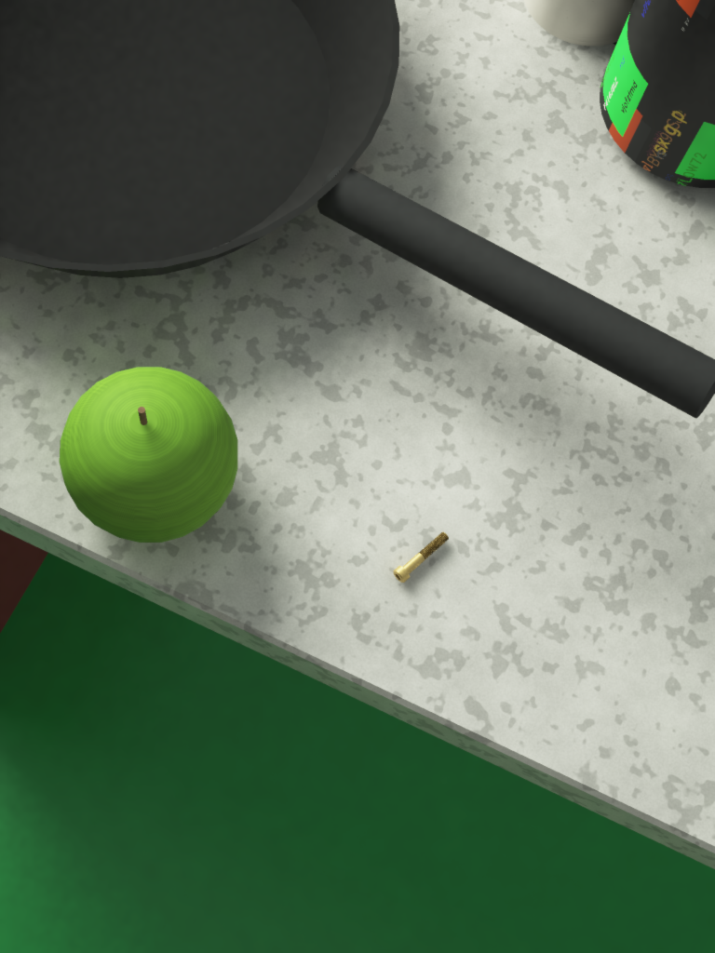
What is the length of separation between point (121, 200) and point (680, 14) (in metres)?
0.240

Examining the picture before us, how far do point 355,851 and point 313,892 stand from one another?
60 mm

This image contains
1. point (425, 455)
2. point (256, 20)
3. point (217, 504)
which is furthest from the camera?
point (256, 20)

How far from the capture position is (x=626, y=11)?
0.543 metres

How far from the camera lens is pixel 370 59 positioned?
0.506 meters

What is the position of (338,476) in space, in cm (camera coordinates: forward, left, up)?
(46.9, 0.8, 0.0)

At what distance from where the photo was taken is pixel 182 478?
40.6 centimetres

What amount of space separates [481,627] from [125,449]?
0.153 m

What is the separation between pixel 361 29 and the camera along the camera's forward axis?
516 millimetres

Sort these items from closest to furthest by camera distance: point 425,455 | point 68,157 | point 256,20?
1. point 425,455
2. point 68,157
3. point 256,20

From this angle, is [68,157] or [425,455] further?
[68,157]

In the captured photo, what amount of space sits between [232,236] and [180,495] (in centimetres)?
14.3

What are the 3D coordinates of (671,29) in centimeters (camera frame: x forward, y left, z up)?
(46.5, -12.5, 17.8)

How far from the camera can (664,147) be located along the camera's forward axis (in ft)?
1.678

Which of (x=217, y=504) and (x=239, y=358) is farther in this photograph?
(x=239, y=358)

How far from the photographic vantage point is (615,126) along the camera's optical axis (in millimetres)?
528

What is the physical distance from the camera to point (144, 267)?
1.456ft

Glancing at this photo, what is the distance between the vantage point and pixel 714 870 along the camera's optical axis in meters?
1.267

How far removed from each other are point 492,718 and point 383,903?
0.862 metres

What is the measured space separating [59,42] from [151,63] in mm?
43

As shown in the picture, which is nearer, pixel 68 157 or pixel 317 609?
pixel 317 609

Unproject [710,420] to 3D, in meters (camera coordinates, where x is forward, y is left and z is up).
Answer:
(0.493, -0.149, 0.024)

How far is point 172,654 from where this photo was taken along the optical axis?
1.298 metres
